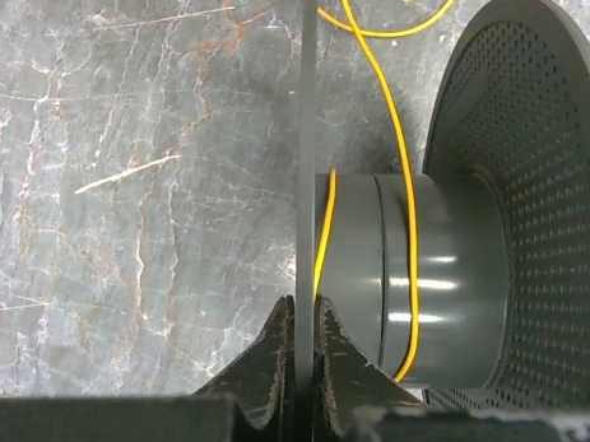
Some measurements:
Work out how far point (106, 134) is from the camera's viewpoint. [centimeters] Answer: About 30.3 centimeters
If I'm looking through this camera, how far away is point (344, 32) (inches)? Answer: About 11.1 inches
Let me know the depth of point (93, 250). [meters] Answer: About 0.312 meters
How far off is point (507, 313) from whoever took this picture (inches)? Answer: About 6.0 inches
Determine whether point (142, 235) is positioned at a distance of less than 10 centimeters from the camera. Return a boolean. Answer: False
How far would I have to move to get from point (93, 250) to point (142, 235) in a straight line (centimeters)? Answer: About 3.3 centimeters
